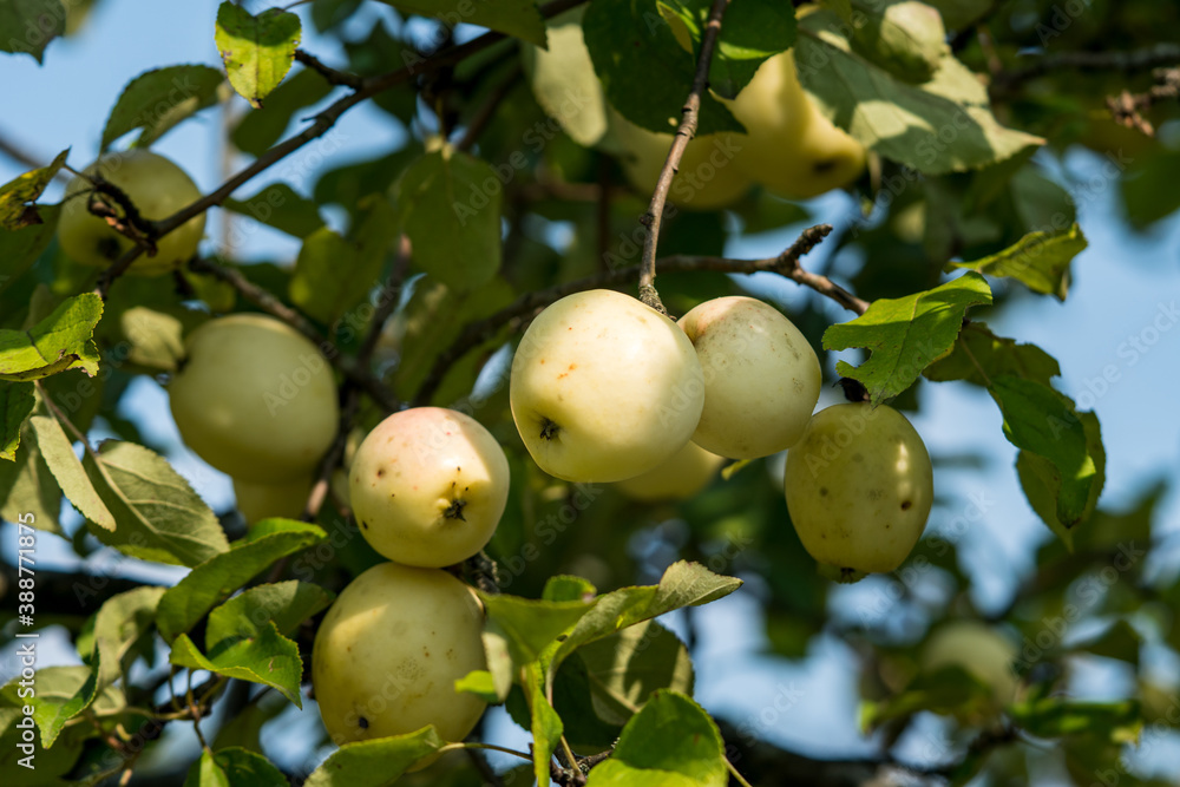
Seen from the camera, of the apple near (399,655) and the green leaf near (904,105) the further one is the green leaf.
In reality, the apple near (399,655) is 0.062 metres wide.
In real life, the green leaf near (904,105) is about 0.091 metres long.
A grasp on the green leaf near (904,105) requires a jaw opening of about 0.044 metres.
